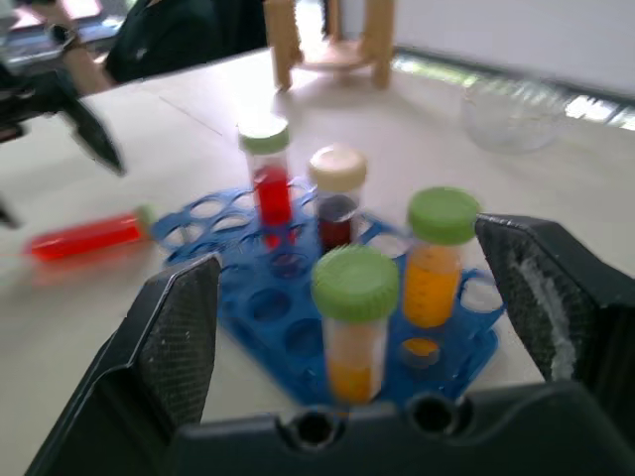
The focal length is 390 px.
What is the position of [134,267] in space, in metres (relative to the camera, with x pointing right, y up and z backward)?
(-0.144, -0.023, -0.314)

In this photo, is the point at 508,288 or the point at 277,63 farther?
the point at 277,63

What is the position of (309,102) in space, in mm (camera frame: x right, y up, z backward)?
(-5, 209, -597)

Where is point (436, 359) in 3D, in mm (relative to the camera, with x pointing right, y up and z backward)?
(69, -68, -218)

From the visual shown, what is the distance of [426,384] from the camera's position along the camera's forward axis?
0.690ft

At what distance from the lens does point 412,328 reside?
23.1 centimetres

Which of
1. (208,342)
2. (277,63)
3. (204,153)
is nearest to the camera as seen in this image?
(208,342)

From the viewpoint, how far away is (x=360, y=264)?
164mm

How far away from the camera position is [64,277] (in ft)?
1.004

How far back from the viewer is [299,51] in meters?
0.656

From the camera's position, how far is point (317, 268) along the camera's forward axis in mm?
164

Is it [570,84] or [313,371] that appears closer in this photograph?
[313,371]

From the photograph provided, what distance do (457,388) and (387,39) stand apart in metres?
0.550

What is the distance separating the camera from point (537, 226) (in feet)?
0.250

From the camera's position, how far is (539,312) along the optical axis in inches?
2.83

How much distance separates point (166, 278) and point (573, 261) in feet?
0.244

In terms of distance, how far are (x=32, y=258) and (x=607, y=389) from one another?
383mm

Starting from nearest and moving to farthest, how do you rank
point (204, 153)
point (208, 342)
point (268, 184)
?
1. point (208, 342)
2. point (268, 184)
3. point (204, 153)

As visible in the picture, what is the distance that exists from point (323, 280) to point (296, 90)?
1.781 ft

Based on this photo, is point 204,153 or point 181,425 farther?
point 204,153

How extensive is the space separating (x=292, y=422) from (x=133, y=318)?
34 mm

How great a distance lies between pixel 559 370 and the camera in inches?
2.61

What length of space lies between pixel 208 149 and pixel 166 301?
0.464 m
